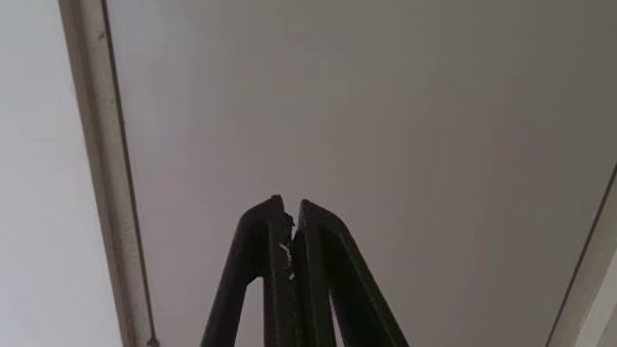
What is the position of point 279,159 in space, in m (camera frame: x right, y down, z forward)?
(-0.033, -0.014, 0.749)

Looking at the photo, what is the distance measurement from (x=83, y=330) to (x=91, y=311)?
0.038m

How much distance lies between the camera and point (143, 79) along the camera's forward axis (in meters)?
0.707

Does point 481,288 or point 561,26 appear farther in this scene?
point 481,288

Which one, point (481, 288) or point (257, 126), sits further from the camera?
point (481, 288)

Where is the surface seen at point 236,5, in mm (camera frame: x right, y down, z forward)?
(-70, -154, 664)

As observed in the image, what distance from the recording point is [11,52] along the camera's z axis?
26.09 inches

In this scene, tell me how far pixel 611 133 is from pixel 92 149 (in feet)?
1.710

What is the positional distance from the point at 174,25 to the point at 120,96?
100 mm

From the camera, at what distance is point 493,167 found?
2.439 feet

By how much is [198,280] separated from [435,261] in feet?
0.935

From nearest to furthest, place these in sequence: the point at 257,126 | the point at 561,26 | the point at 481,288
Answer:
the point at 561,26
the point at 257,126
the point at 481,288

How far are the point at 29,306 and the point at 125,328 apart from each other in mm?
127

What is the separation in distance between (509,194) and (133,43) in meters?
0.416

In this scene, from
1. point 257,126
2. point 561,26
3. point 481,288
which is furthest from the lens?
point 481,288

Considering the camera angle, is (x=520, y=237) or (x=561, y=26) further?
(x=520, y=237)

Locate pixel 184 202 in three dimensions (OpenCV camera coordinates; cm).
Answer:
(-14.3, 3.4, 78.7)

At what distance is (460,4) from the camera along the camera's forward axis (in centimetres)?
65.6

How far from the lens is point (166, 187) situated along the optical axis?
0.777 meters

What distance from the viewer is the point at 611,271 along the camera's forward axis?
2.596 ft

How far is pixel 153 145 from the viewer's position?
746mm

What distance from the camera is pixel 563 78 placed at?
69.0 centimetres

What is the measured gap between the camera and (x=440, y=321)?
34.07 inches
